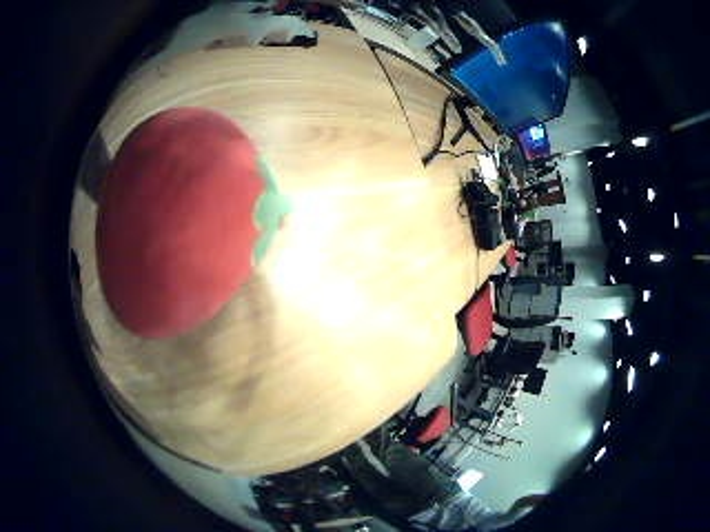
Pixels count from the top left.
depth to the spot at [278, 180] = 13.1 cm
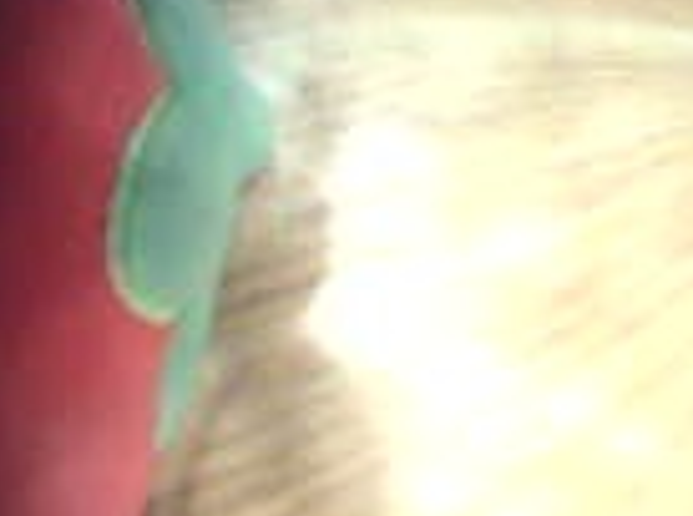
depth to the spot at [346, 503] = 6.7 cm
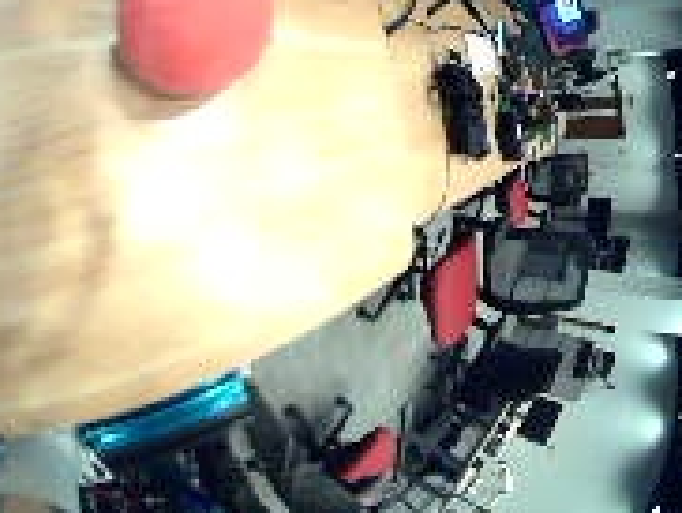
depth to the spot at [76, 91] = 12.1 cm
